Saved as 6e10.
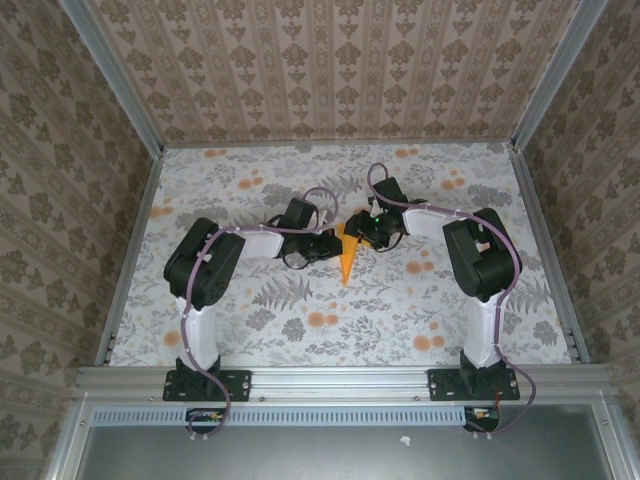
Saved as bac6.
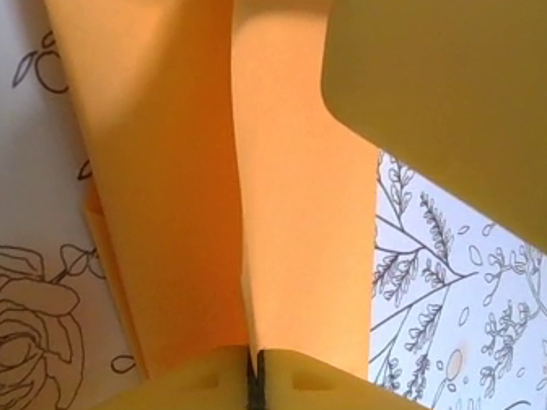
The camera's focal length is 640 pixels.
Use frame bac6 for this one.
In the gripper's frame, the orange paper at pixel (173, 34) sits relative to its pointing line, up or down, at 47 mm up.
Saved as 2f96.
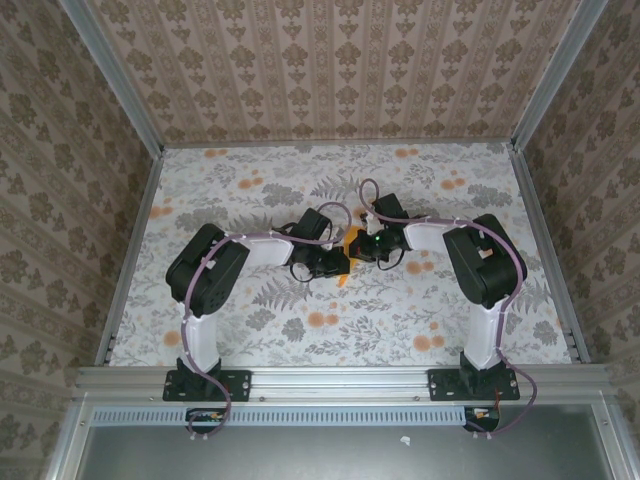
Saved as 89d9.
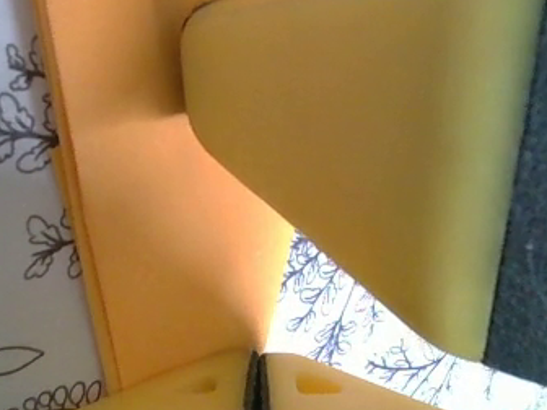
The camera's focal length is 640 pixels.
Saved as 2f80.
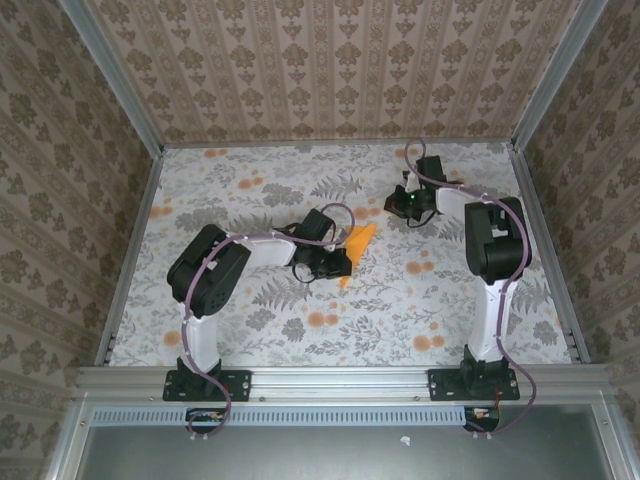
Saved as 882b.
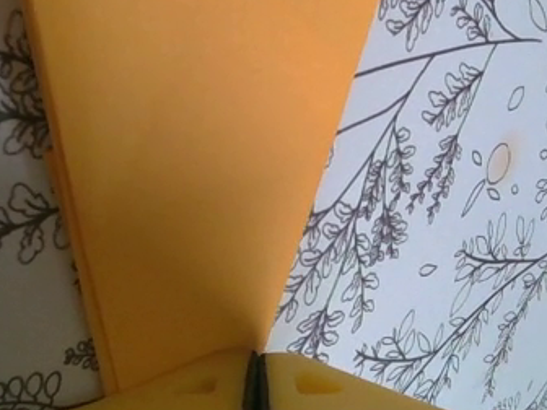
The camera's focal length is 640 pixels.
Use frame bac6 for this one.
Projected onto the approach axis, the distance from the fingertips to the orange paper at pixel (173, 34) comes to 18 mm.
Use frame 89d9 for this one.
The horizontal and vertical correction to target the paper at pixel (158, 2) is 11 mm to the left and 56 mm up.
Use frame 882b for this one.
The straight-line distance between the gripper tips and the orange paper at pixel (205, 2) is 56 mm.
